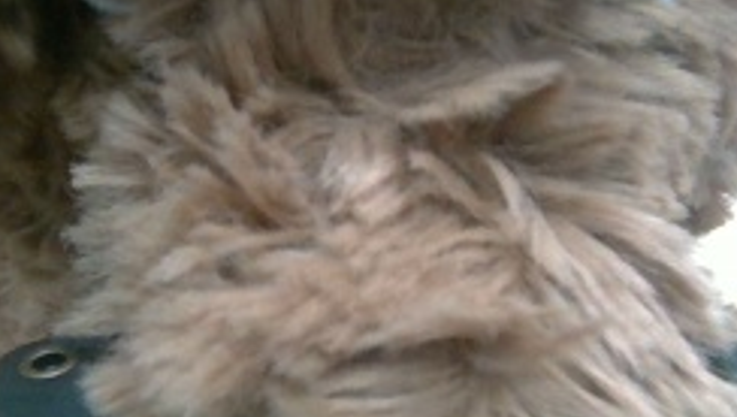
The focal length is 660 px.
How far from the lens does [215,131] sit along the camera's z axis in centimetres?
8.0

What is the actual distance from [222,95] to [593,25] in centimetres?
4.7

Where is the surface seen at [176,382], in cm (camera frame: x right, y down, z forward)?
(-2.0, 1.8, 6.6)

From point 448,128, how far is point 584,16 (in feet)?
0.074

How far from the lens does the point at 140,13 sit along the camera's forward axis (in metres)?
0.086

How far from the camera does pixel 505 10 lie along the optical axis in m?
0.082

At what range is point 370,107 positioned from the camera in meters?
0.081

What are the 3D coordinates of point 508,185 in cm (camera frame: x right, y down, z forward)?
(1.6, -0.3, 7.7)

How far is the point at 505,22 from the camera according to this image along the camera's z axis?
8.2cm

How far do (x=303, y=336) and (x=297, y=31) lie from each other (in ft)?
0.127

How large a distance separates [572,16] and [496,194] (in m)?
0.025

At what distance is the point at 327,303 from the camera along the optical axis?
0.230ft

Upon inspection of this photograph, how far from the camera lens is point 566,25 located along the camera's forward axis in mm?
82

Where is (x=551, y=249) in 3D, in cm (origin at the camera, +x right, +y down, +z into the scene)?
(2.0, 0.4, 7.4)

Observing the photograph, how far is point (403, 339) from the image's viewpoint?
0.069m

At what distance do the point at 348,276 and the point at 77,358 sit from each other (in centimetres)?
3.3

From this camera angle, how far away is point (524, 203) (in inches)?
3.00

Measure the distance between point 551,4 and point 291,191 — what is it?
0.130ft
